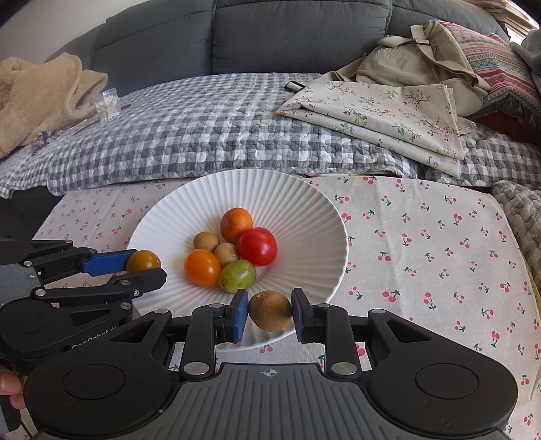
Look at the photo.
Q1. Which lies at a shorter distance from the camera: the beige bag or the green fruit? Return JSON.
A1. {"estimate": "green fruit"}

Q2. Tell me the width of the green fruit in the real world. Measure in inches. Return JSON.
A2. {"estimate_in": 1.3}

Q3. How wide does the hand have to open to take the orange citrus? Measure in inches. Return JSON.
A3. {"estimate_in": 1.4}

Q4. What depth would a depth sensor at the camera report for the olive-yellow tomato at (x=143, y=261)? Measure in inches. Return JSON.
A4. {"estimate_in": 7.4}

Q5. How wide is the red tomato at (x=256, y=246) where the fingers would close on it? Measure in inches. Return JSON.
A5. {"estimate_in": 1.5}

